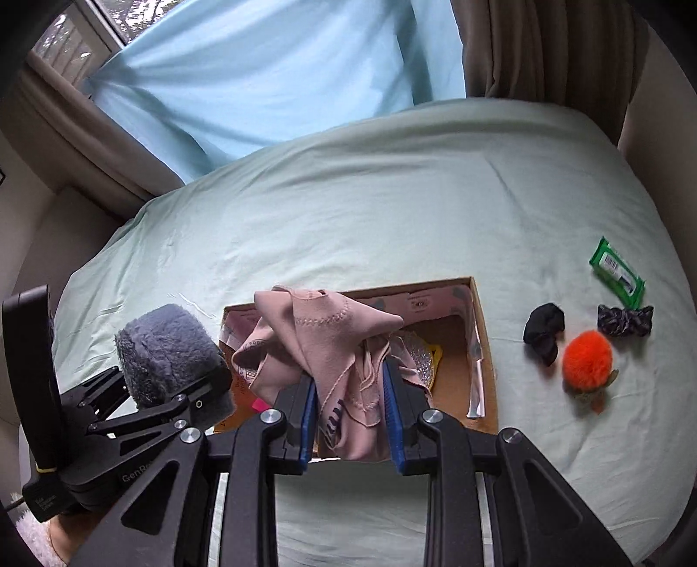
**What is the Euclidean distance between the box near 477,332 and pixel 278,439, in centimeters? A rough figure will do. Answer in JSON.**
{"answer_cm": 21}

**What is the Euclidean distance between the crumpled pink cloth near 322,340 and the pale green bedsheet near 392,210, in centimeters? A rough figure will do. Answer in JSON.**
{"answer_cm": 35}

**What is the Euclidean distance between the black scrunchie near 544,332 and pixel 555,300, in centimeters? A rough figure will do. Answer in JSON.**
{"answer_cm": 7}

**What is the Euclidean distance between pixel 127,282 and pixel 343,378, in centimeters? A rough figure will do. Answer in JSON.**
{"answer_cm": 89}

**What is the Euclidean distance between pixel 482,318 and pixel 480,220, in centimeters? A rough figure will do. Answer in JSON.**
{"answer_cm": 21}

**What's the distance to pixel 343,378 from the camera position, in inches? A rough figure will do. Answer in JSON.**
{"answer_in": 4}

